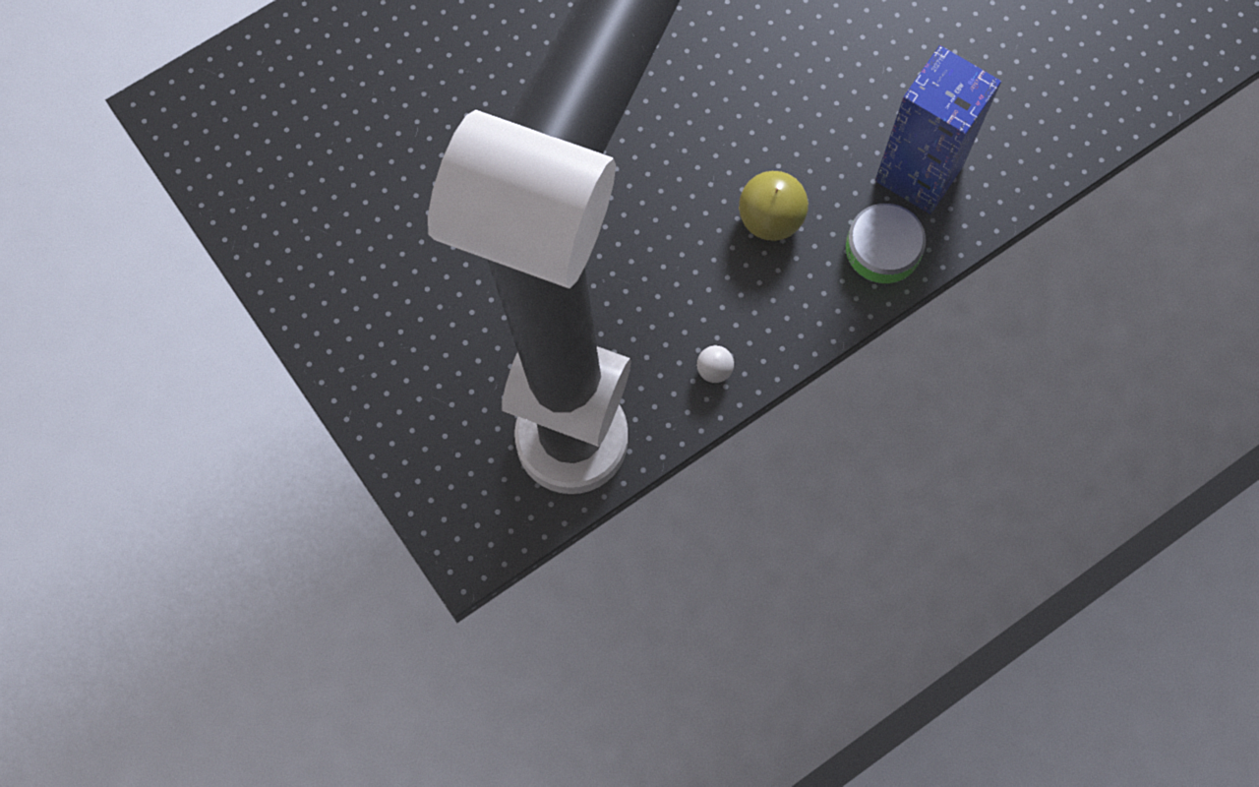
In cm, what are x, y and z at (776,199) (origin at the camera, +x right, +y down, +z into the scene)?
(16.0, -21.1, 183.5)

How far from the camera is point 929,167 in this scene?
1817 millimetres

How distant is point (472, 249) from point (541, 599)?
164.9 cm

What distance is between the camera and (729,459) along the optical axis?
9.146 feet

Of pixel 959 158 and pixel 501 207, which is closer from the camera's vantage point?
pixel 501 207

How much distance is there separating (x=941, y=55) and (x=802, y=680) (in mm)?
1235

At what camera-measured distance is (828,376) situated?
2833 mm

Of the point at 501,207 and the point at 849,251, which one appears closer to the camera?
the point at 501,207

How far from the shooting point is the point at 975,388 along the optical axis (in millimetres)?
2829

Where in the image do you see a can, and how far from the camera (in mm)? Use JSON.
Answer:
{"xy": [885, 243], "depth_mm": 1858}

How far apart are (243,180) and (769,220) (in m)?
0.597

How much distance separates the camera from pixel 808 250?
189.3 cm

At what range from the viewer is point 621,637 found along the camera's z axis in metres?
2.696

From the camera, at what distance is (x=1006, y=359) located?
9.332 ft

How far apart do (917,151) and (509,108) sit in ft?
1.551

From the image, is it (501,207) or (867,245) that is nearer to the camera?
(501,207)

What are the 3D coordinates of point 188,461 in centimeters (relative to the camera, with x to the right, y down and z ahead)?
(-72.6, 11.3, 278.0)

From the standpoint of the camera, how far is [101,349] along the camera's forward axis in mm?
2839
